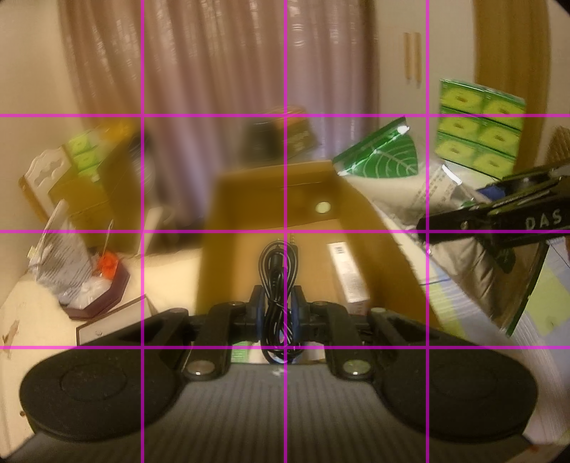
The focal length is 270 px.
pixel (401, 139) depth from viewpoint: 193 millimeters
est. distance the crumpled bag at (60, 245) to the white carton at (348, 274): 918 millimeters
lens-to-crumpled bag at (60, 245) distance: 687 millimeters
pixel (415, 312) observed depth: 226 millimeters
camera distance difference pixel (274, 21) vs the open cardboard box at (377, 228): 798 millimeters
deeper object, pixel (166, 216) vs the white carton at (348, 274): pixel (166, 216)
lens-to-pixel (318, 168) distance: 434 millimeters
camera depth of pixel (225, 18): 1035 millimeters
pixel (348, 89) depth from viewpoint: 1345 millimeters
